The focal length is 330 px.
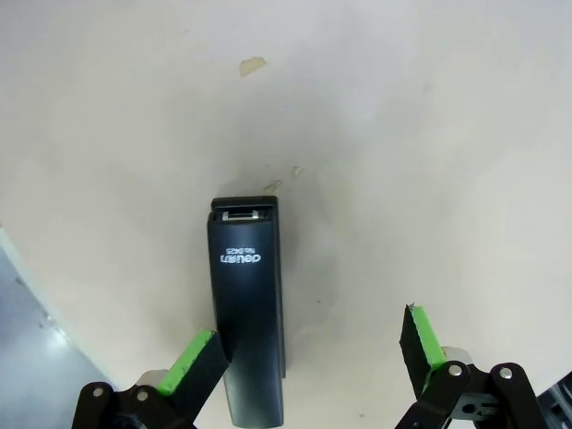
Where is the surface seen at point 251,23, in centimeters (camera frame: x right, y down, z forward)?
(-1.6, -8.9, 13.9)

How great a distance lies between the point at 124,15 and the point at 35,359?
182.4cm

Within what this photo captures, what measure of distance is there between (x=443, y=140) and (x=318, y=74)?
2.87 inches

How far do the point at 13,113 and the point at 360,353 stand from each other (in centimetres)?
26.5

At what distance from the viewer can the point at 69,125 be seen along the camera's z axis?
0.150 meters

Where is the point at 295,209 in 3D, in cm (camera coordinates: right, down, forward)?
(0.5, -0.2, 16.9)

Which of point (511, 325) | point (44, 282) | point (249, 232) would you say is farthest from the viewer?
point (511, 325)

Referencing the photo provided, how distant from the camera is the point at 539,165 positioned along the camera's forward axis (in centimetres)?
16.4

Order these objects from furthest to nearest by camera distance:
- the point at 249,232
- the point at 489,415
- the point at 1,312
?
the point at 1,312, the point at 249,232, the point at 489,415

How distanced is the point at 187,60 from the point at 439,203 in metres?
0.149

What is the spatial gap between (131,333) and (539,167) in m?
0.281

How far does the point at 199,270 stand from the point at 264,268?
58 mm

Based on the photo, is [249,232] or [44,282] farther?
[44,282]

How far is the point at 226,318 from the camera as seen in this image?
14.0cm

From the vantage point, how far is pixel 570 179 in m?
0.168

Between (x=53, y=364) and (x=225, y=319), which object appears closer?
(x=225, y=319)

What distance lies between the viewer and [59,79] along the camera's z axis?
14.1 centimetres

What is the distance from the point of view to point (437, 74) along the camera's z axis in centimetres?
14.8

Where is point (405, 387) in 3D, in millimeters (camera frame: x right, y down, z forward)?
(89, 128, 216)

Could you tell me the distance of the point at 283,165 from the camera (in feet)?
0.530

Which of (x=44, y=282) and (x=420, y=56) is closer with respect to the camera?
(x=420, y=56)

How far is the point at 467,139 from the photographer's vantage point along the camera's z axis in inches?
6.27

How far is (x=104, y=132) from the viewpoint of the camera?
152 mm
